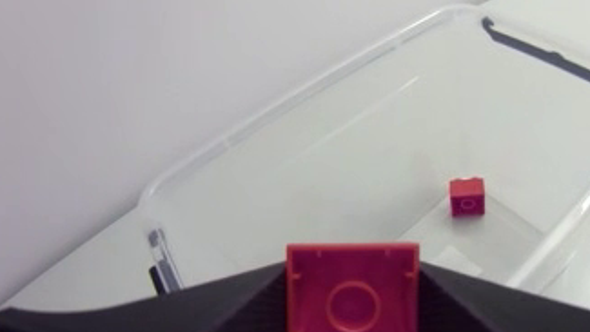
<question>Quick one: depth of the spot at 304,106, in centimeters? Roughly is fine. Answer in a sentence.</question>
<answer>The spot at 304,106 appears at a camera distance of 27 centimeters.</answer>
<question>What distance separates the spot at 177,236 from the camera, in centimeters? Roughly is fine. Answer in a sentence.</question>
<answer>Relative to the camera, the spot at 177,236 sits at a depth of 24 centimeters.</answer>
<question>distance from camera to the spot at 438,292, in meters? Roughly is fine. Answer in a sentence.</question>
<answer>The spot at 438,292 is at a depth of 0.08 meters.</answer>
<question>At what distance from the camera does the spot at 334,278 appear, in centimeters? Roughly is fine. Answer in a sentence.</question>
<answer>The estimated depth of the spot at 334,278 from the camera is 10 centimeters.</answer>
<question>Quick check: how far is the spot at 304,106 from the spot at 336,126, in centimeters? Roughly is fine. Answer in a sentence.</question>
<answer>In the real scene, the spot at 304,106 and the spot at 336,126 are separated by 3 centimeters, point to point.</answer>
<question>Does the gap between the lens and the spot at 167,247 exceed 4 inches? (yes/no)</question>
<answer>Yes.</answer>
